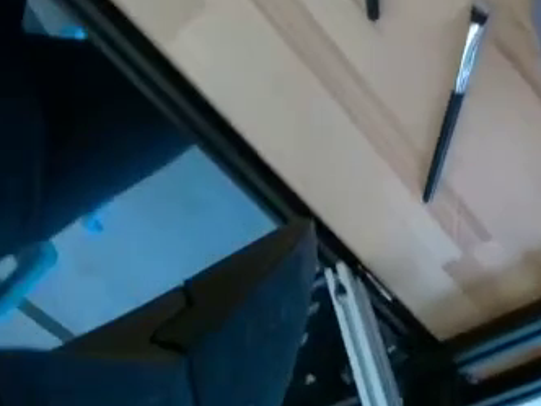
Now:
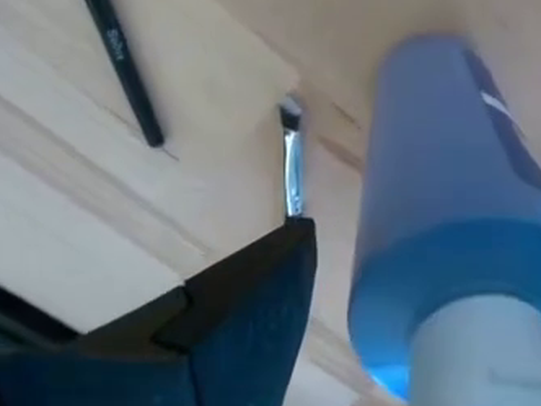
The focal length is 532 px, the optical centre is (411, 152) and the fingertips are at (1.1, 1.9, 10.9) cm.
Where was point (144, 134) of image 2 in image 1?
[366, 8]
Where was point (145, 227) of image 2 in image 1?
[343, 85]
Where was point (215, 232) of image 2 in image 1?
[395, 97]
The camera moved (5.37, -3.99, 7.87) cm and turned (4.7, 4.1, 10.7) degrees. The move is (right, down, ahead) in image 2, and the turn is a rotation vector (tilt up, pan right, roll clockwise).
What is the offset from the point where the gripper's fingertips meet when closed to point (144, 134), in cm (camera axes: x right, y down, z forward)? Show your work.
Same point in image 1: (366, 8)
Lens distortion: small
Corrected for the turn = (366, 8) rotated by (-4.7, -4.1, -10.7) degrees = (307, 67)
Shift in x = 307 - 144 = 163 px
Pixels from centre = 307 - 411 = -104 px
Depth = (focal length × move right - pixels from centre × move ahead) / shift = (532 × 5.37 - (-104) × 7.87) / 163 = (2856.84 - (-818.48)) / 163 = 3675.32 / 163 = 22.5 cm
Right of the camera = (x - centre x) × depth / focal length = (144 - 411) × 22.5 / 532 = -11.3 cm
Down from the camera = (y - centre y) × depth / focal length = (134 - 152) × 22.5 / 532 = -0.8 cm
From the fingertips = (right, down, depth) - fingertips = (-11.3, -0.8, 22.5) - (1.1, 1.9, 10.9) = (-12.4, -2.7, 11.6) cm
Between the fingers? no
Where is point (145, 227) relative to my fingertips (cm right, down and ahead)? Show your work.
Same point in image 1: (343, 85)
Lens distortion: small
Corrected for the turn = (343, 85) rotated by (-4.7, -4.1, -10.7) degrees = (297, 146)
Shift in x = 297 - 145 = 152 px
Pixels from centre = 297 - 411 = -114 px
Depth = (focal length × move right - pixels from centre × move ahead) / shift = (532 × 5.37 - (-114) × 7.87) / 152 = (2856.84 - (-897.18)) / 152 = 3754.02 / 152 = 24.7 cm
Right of the camera = (x - centre x) × depth / focal length = (145 - 411) × 24.7 / 532 = -12.3 cm
Down from the camera = (y - centre y) × depth / focal length = (227 - 152) × 24.7 / 532 = 3.5 cm
From the fingertips = (right, down, depth) - fingertips = (-12.3, 3.5, 24.7) - (1.1, 1.9, 10.9) = (-13.4, 1.6, 13.8) cm
Between the fingers? no
